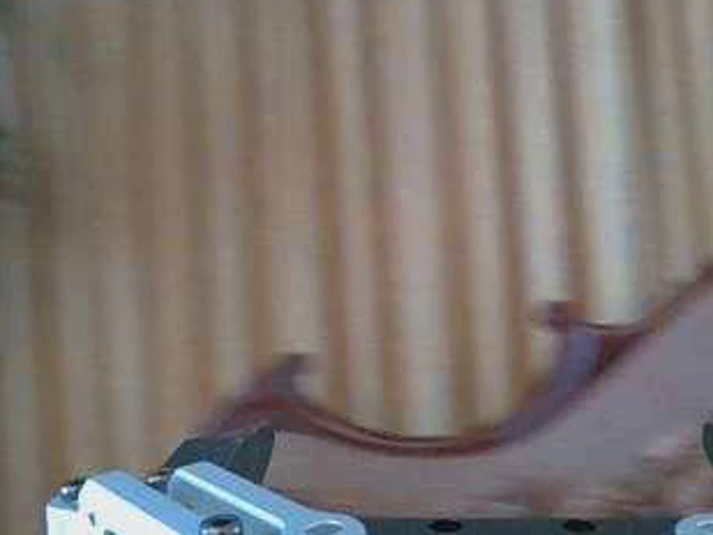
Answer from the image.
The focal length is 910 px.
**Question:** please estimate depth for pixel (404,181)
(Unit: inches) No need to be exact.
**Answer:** 95 in

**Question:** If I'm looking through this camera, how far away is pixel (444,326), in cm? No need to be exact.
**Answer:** 239 cm

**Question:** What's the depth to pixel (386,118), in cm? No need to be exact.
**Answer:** 242 cm

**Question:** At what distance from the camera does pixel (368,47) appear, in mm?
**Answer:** 2424 mm

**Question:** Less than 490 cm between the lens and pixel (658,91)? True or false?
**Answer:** True

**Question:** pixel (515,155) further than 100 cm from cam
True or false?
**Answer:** True

